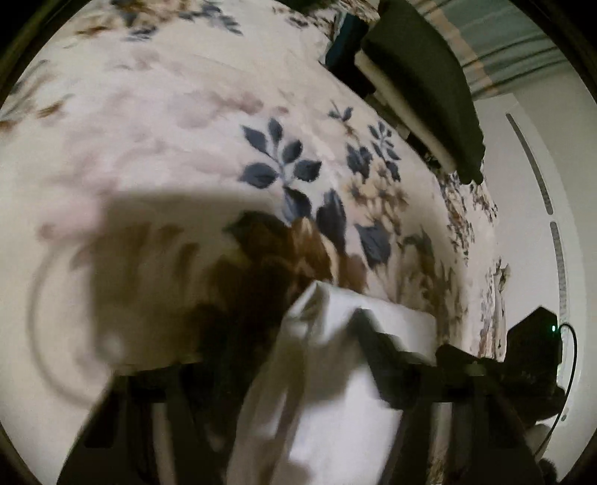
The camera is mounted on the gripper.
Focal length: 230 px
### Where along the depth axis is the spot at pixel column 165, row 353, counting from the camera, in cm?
It's roughly 9.1 centimetres from the lens.

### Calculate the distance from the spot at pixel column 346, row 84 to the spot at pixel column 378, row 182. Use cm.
roughly 14.1 centimetres

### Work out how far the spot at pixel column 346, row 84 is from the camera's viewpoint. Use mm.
226 millimetres from the camera.

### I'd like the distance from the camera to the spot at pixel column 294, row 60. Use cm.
It's 18.2 centimetres away.

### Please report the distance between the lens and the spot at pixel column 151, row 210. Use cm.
Depth: 9.9 centimetres.

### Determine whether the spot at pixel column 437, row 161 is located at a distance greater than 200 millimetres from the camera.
Yes

